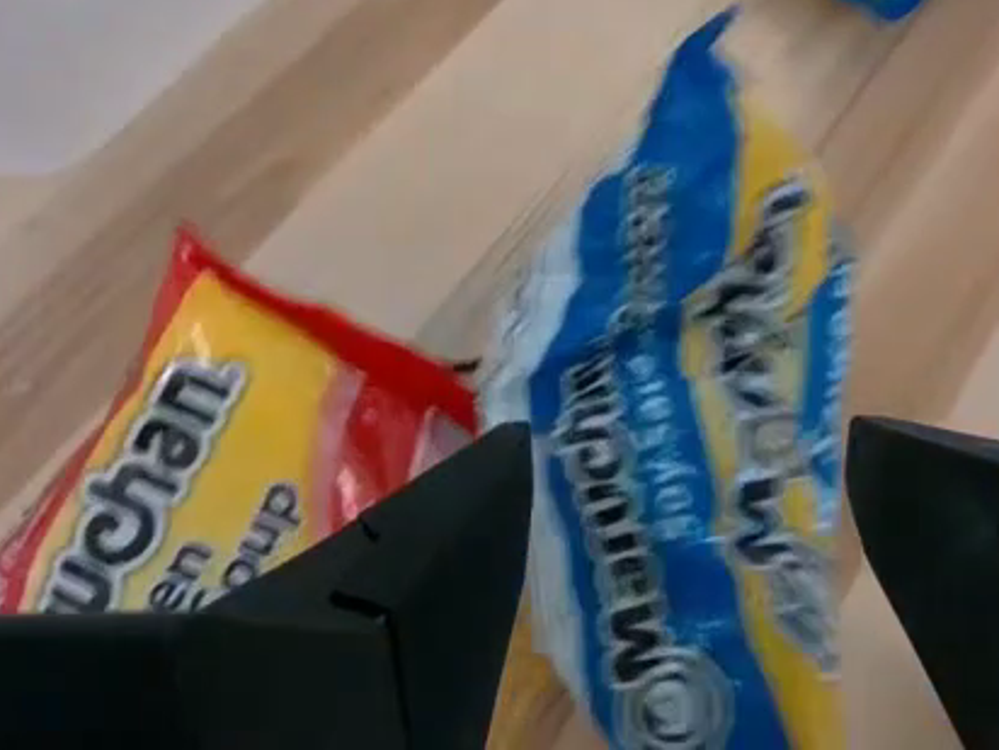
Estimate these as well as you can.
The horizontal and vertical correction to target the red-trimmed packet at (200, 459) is 9 cm to the left and 2 cm down.
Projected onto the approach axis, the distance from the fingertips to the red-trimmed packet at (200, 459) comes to 3 cm.
